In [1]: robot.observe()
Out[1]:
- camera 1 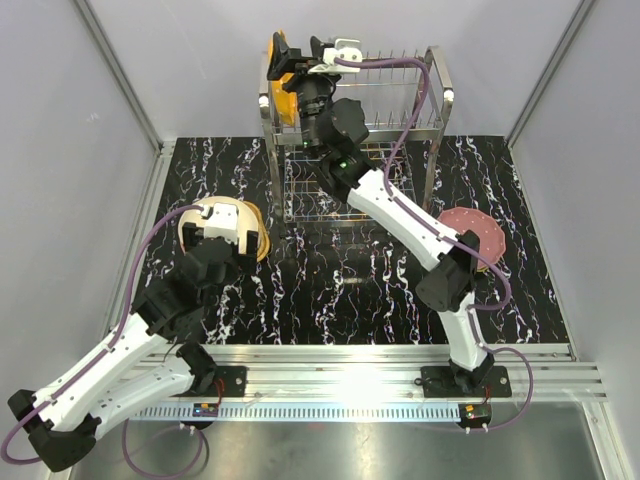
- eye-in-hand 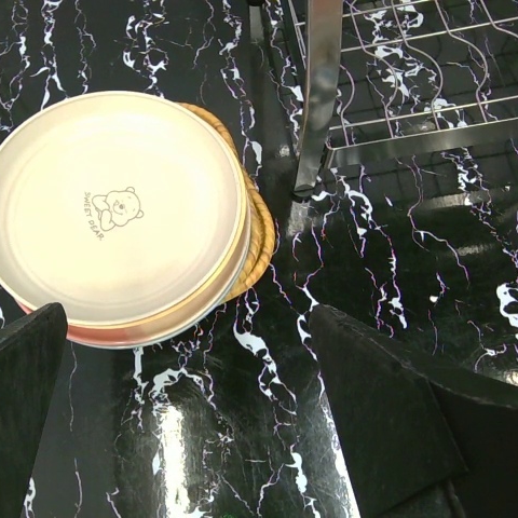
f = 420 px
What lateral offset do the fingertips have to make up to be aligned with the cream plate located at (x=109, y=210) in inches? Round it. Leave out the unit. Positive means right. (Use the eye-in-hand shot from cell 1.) -3
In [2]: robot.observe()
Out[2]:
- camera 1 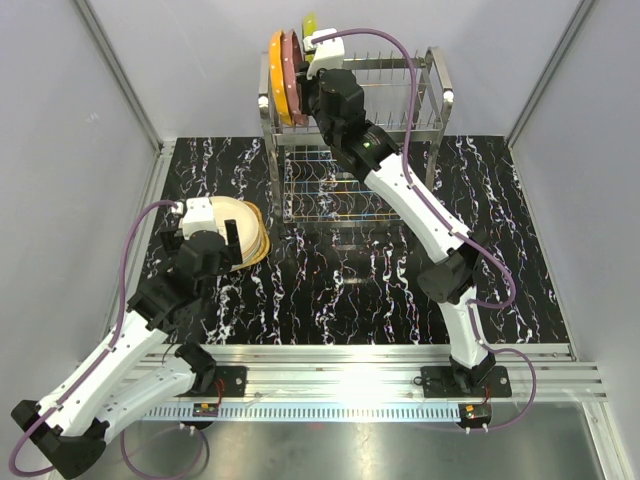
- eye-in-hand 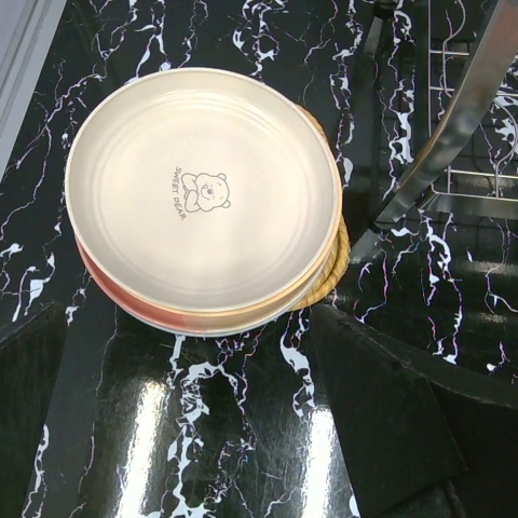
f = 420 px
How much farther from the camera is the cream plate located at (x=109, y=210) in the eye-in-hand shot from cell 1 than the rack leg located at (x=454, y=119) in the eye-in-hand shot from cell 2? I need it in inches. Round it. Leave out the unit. 3
